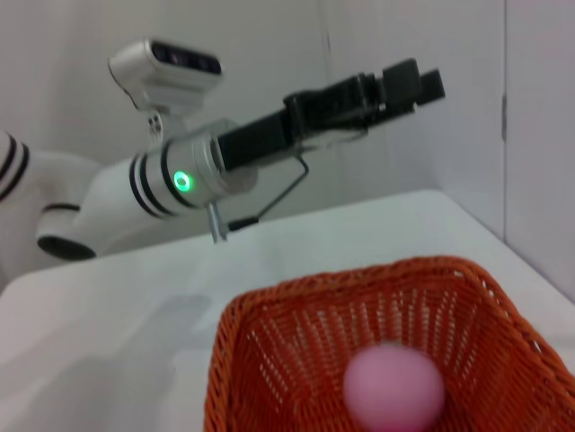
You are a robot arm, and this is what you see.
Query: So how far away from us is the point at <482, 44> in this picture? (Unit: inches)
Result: 25 inches
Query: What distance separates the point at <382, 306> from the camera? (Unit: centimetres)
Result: 52 centimetres
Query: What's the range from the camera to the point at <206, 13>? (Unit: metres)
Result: 1.00 metres
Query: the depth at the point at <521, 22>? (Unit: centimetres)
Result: 56 centimetres
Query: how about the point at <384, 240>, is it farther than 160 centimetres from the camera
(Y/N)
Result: N
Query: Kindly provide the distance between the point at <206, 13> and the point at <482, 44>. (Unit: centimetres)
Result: 56 centimetres
